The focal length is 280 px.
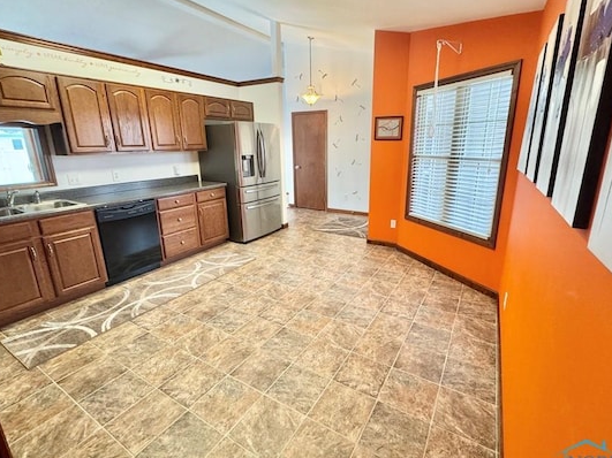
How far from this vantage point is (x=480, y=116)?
2.63m

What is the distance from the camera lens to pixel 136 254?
10.9 ft

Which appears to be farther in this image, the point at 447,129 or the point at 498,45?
the point at 447,129

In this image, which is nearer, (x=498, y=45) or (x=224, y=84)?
(x=498, y=45)

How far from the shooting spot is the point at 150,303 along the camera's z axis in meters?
2.84

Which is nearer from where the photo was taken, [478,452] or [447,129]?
[478,452]

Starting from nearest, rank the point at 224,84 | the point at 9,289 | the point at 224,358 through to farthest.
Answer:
1. the point at 224,358
2. the point at 9,289
3. the point at 224,84

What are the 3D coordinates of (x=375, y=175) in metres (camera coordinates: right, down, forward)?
(0.98, -0.76, 3.91)

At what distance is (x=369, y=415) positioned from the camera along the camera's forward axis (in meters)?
1.63

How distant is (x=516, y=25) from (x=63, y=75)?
4.13 metres

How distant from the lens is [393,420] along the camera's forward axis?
1595 millimetres

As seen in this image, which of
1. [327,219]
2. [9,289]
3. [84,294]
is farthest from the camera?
[327,219]

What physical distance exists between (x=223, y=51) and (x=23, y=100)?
3.95 metres

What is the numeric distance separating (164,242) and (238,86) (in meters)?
2.95

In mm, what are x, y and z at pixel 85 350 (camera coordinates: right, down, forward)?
(-1645, 904, 2227)

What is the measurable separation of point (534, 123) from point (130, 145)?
12.5 ft

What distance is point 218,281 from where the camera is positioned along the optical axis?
3.26 meters

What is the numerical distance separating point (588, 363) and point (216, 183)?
4.25 metres

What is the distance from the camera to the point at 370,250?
13.1ft

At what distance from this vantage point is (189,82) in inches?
162

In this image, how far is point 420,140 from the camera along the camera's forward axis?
10.8 ft

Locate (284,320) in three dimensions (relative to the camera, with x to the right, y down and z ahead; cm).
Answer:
(-18, 79, 251)

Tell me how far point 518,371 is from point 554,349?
61cm
